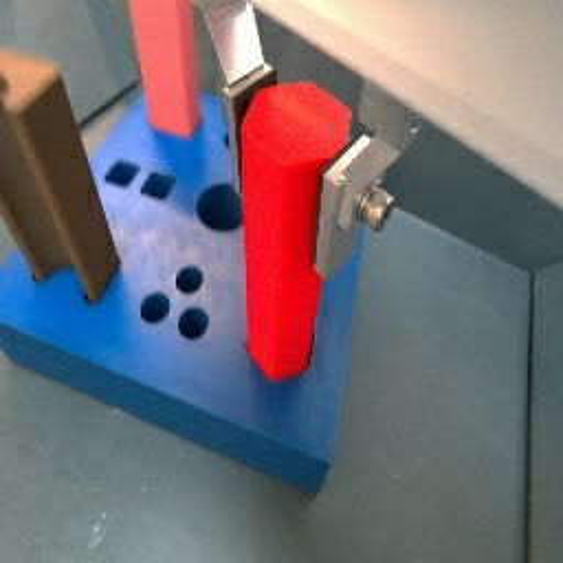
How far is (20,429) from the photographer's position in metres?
0.229

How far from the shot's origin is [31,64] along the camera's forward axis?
0.164m

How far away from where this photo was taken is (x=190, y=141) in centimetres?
31.0

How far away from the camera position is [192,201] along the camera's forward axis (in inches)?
10.76

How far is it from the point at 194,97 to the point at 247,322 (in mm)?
185

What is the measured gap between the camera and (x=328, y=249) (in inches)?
5.32

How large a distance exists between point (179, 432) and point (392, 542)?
14.5 cm

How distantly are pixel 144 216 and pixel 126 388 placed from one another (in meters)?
0.101

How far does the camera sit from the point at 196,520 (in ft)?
0.691

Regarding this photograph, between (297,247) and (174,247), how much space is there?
13.2cm

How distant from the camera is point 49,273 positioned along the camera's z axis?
0.230 m

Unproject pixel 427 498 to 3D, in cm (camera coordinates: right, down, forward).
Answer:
(10.1, 10.8, 22.5)

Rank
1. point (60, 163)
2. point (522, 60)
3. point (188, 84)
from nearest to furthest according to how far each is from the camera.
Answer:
point (522, 60), point (60, 163), point (188, 84)

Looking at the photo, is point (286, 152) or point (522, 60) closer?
point (522, 60)

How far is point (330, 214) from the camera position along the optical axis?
0.407 ft

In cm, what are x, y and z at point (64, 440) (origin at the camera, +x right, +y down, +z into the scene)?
(-14.1, 8.0, 22.8)

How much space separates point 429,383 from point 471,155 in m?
0.162

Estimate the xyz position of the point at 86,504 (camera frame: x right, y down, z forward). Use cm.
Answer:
(-11.7, 10.4, 21.1)

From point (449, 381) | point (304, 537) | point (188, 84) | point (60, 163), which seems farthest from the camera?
point (188, 84)

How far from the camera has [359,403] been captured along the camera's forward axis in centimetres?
25.4

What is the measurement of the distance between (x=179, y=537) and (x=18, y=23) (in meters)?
0.410

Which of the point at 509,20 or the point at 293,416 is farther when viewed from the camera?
the point at 293,416

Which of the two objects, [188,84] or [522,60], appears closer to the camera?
[522,60]
